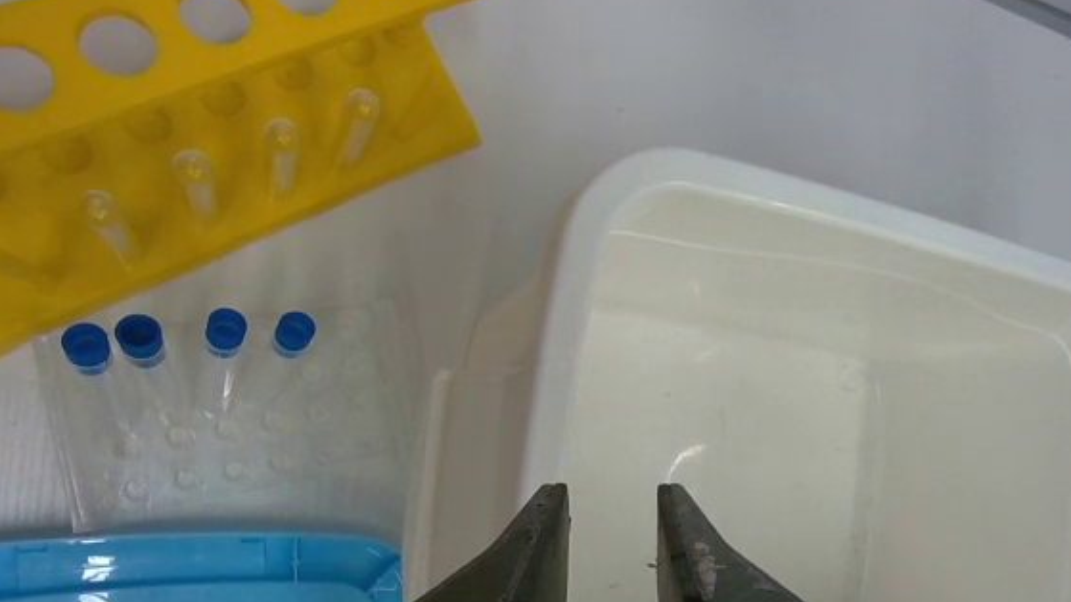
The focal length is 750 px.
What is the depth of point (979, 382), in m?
0.427
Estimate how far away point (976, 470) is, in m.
0.432
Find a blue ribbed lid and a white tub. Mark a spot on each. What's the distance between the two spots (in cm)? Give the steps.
Blue ribbed lid: at (83, 342), depth ~ 24.1 cm
White tub: at (930, 418), depth ~ 45.8 cm
Gap across the image ~ 36.6 cm
Depth gap = 45.8 - 24.1 = 21.7 cm
Total distance = sqrt(gap across the image**2 + depth gap**2) = sqrt(36.6**2 + 21.7**2) = 42.5 cm
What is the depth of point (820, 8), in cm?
47.8
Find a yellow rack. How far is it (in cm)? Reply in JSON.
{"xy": [142, 169], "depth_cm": 30.7}
